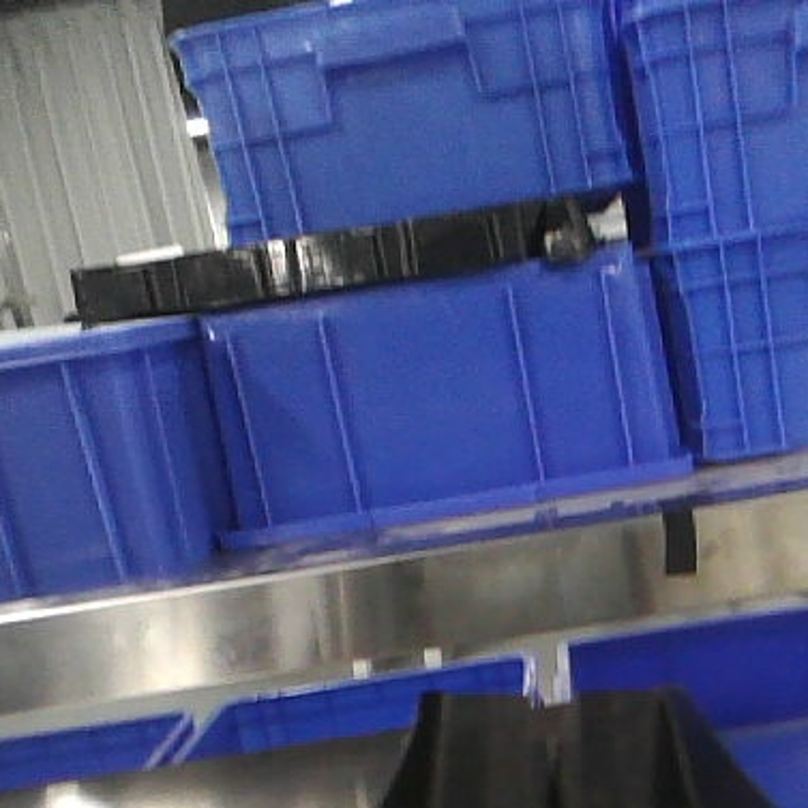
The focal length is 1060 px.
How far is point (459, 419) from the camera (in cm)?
75.0
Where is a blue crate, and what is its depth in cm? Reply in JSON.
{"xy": [397, 108], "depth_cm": 76.6}
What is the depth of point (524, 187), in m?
0.769
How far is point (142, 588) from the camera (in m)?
0.646
